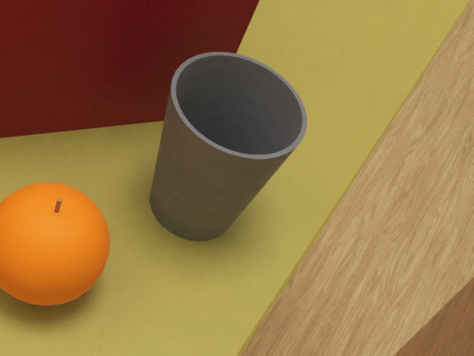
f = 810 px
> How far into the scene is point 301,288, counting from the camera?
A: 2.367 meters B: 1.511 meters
B
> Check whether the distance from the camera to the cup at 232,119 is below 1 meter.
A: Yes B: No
A
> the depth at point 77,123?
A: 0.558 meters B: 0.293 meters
A
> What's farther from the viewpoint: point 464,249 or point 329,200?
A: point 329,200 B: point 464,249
B
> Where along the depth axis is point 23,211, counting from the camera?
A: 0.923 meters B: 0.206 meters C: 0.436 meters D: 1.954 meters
C
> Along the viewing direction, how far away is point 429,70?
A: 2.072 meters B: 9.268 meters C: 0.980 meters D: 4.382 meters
A
